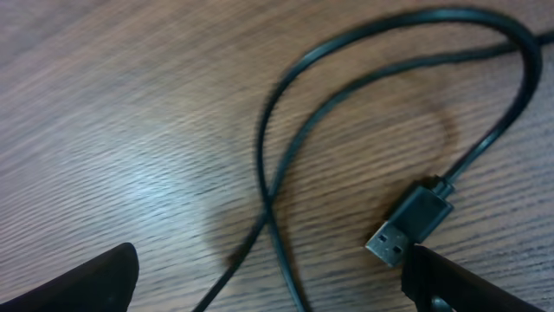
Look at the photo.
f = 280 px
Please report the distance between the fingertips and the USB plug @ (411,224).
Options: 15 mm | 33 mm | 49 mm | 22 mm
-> 49 mm
